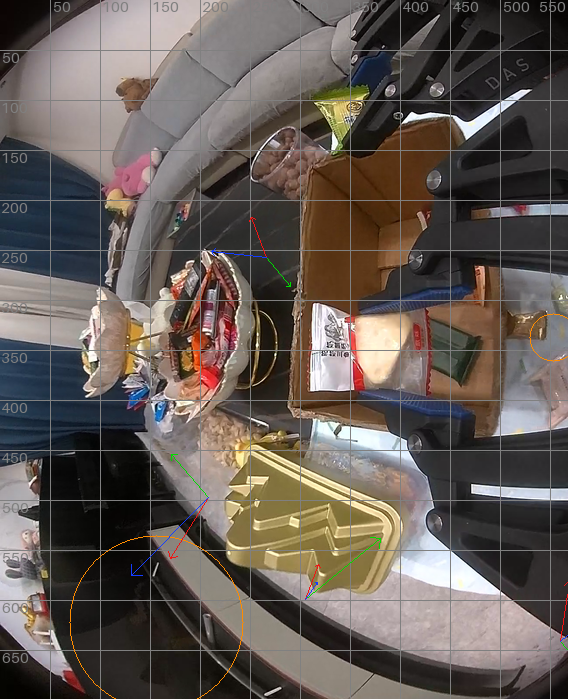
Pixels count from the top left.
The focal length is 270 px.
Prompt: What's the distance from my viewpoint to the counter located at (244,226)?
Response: ~561mm.

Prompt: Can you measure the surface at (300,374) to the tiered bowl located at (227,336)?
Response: ~206mm.

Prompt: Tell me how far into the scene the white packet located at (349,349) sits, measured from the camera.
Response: ~125mm.

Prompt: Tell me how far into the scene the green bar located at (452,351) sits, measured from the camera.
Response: ~238mm.

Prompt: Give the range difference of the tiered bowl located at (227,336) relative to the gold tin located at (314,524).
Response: ~179mm.

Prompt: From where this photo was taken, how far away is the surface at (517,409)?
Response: ~201mm.

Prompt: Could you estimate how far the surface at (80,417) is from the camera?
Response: ~1737mm.

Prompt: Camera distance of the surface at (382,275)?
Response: ~315mm.

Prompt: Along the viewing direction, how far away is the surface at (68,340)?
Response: ~1659mm.

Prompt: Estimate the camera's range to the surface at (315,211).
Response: ~221mm.

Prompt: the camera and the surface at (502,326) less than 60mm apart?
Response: No.

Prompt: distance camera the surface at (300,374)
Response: ~211mm.

